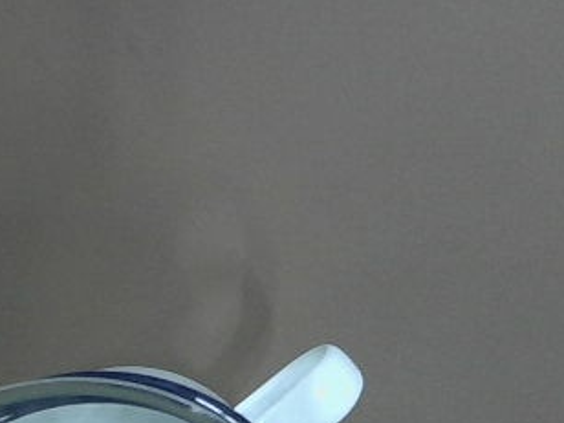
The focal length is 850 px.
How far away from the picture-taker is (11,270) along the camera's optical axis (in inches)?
11.17

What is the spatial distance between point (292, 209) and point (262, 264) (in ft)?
0.070

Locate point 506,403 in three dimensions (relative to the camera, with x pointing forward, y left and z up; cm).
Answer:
(29.5, -7.6, -6.6)

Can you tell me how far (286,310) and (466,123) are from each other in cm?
8.9

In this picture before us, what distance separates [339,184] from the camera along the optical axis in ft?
0.973

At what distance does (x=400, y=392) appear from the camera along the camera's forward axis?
292 millimetres

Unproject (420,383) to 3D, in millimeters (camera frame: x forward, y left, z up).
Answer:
(293, -47, -59)

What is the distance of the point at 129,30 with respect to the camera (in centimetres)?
29.5

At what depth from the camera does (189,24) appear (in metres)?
0.297

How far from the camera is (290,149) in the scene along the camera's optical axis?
29.6 centimetres

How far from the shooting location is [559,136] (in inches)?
12.01

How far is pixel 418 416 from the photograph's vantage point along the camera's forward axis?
0.957ft

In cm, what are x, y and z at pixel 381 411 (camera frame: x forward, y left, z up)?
(29.1, -3.4, -6.8)

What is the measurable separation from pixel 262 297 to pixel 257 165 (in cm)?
4.5

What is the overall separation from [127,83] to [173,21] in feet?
0.087

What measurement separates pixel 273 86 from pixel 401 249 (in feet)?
0.233

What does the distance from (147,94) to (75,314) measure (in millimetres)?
80

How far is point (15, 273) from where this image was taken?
28.4 centimetres
